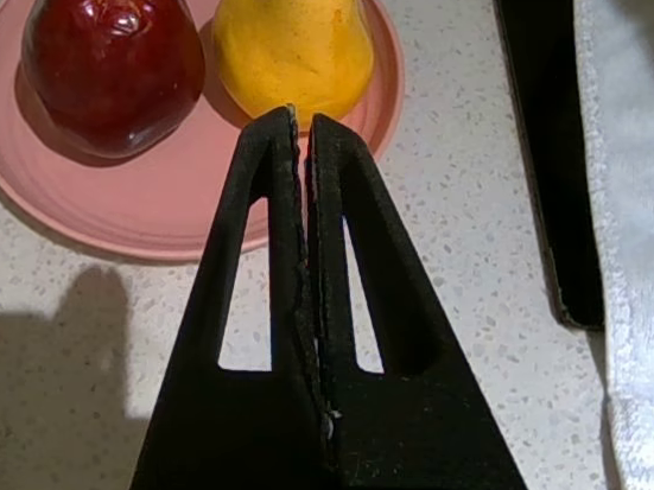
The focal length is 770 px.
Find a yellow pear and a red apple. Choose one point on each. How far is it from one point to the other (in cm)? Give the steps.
Yellow pear: pixel (291, 25), depth: about 27.6 cm
Red apple: pixel (112, 58), depth: about 26.2 cm
Difference in the image plane: about 6.4 cm
Depth difference = 27.6 - 26.2 = 1.4 cm
Straight-line distance = sqrt(difference in the image plane^2 + depth difference^2) = sqrt(6.4^2 + 1.4^2) = 6.6 cm
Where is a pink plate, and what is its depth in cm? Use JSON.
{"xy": [133, 207], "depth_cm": 30.1}
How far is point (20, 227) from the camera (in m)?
0.30
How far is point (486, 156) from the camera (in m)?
0.33
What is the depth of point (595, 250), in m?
0.30
